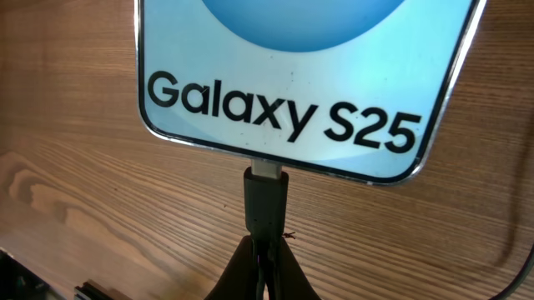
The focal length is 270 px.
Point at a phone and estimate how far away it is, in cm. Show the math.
Pixel: (301, 83)
Edges: (138, 92), (450, 92)
Span in pixels = 450 − 138 = 312 px
True span ≈ 7.7 cm
Depth = focal length × true span / span in pixels = 270 × 7.7 / 312 = 6.7 cm
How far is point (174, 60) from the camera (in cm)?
7.0
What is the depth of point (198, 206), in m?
0.331
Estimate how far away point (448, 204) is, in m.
0.213
